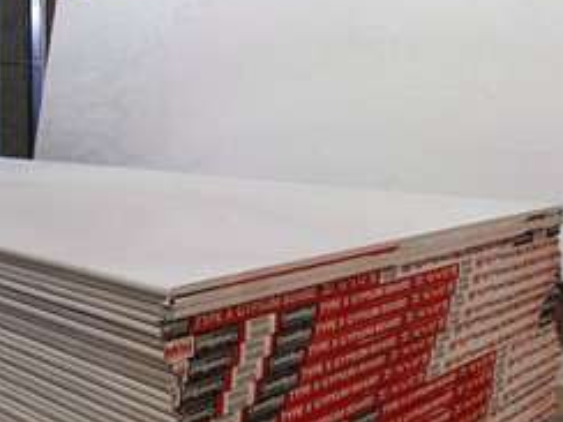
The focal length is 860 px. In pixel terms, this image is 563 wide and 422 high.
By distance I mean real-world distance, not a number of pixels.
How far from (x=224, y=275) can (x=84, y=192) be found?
1.51 m

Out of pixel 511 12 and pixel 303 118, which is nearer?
pixel 511 12

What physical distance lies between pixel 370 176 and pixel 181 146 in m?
1.27

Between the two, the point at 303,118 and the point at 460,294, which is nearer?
the point at 460,294

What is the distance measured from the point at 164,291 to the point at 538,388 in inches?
60.5

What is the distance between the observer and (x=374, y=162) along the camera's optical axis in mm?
3754

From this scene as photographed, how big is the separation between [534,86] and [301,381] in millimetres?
2035

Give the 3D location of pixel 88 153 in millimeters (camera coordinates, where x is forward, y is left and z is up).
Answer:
(5202, 1163, 348)

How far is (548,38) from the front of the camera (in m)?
3.21

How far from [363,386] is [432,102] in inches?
78.5

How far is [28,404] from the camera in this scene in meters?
1.75

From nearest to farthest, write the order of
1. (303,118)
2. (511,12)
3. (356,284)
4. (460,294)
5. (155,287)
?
(155,287) < (356,284) < (460,294) < (511,12) < (303,118)

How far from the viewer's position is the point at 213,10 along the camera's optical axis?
14.6ft

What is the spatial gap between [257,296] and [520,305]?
1094mm

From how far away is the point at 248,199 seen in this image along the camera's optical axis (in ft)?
8.78

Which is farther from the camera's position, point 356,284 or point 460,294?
point 460,294

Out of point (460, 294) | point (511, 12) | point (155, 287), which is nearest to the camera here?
point (155, 287)

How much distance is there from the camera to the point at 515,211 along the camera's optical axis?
7.68 feet

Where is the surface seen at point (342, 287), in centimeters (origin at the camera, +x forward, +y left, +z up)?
(170, -12, -15)

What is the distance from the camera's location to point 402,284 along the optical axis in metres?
1.87

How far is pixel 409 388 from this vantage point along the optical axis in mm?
1937

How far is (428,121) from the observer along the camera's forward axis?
357 centimetres

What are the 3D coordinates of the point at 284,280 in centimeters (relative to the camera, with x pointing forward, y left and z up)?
(156, -1, -13)
